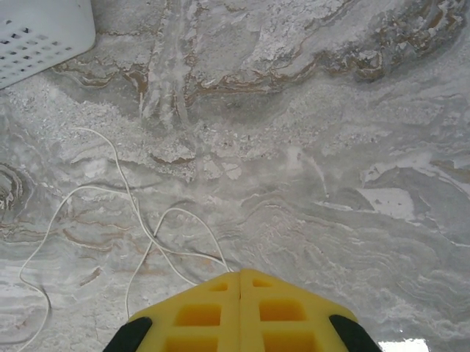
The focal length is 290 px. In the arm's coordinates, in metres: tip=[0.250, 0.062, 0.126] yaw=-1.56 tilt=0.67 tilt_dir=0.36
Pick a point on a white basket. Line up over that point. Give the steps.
White basket: pixel (42, 32)
Going straight down, the gripper lands at: (282, 254)
Gap right in the image ≈ -0.163 m
Gap up in the image ≈ 0.167 m
Image right, in the arm's axes = (cos(yaw), sin(yaw)) = (cos(-1.56), sin(-1.56)) = (0.011, -1.000)
Image up, in the arm's axes = (-sin(yaw), cos(yaw)) = (1.000, 0.011)
Move = gap right × image right + gap up × image up = -0.163 × (0.011, -1.000) + 0.167 × (1.000, 0.011) = (0.165, 0.165) m
Goal = tip + move = (0.250, 0.062) + (0.165, 0.165) = (0.415, 0.227) m
Length of the move = √(0.165² + 0.165²) = 0.233 m
Lined up before the move (within 0.02 m)? 0.233 ≥ 0.02, so no
